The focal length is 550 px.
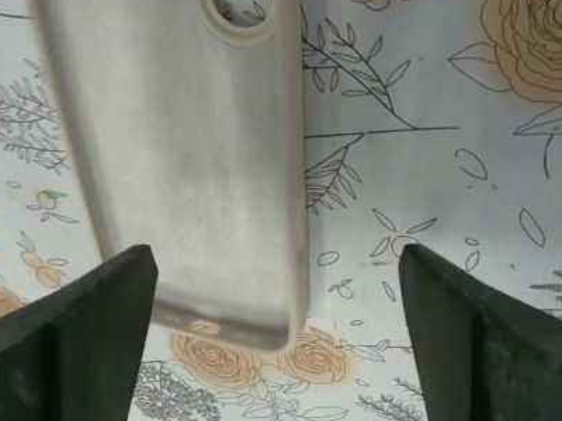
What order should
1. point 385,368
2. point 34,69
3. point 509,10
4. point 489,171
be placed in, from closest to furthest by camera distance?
1. point 509,10
2. point 489,171
3. point 34,69
4. point 385,368

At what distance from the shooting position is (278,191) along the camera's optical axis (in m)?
0.168

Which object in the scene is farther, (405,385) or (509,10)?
(405,385)

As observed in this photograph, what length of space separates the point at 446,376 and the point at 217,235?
9.5 cm

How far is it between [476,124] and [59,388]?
110mm

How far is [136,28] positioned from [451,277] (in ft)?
0.351

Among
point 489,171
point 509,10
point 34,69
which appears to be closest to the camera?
point 509,10

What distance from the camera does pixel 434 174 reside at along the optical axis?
0.148 m

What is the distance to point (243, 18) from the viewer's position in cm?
14.1

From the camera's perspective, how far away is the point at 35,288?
0.239m

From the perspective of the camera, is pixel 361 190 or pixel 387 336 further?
pixel 387 336

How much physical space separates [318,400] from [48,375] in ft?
0.489

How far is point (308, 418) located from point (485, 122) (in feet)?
0.475

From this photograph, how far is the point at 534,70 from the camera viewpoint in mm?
126

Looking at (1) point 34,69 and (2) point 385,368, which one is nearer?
(1) point 34,69

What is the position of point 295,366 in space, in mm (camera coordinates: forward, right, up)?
(211, 6, -59)

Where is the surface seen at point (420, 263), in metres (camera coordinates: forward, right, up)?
(0.133, 0.034, -0.013)

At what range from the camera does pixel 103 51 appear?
0.161m

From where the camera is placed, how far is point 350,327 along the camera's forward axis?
190 millimetres

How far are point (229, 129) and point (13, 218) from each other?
0.110 meters

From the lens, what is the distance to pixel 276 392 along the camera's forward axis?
0.223 metres

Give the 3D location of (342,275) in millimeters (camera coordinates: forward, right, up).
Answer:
(179, 20, -21)

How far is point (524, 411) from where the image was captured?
0.253ft
